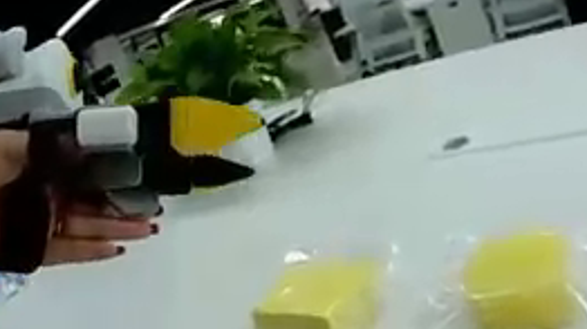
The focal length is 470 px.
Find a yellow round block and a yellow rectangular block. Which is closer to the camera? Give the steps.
Yellow round block: at (520, 283), depth ≈ 28.3 cm
Yellow rectangular block: at (321, 303), depth ≈ 35.5 cm
Depths: 28.3 < 35.5
Answer: yellow round block
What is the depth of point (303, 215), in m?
0.63
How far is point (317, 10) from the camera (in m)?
5.34
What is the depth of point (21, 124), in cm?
23.3
